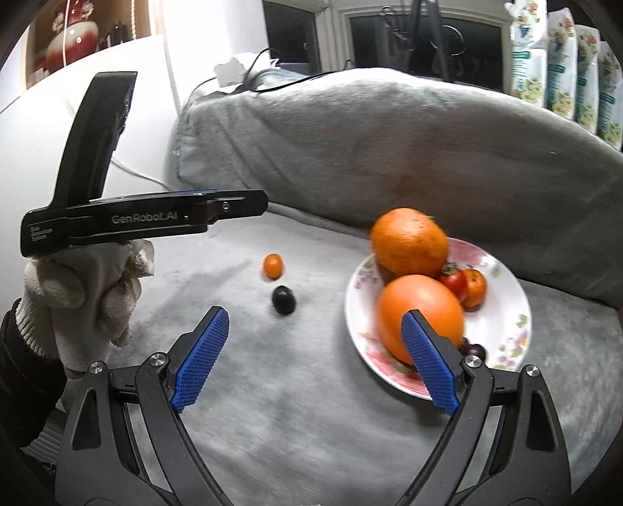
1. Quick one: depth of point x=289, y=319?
226 millimetres
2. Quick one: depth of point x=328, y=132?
243 millimetres
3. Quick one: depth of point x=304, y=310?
233 millimetres
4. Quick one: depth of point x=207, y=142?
385 millimetres
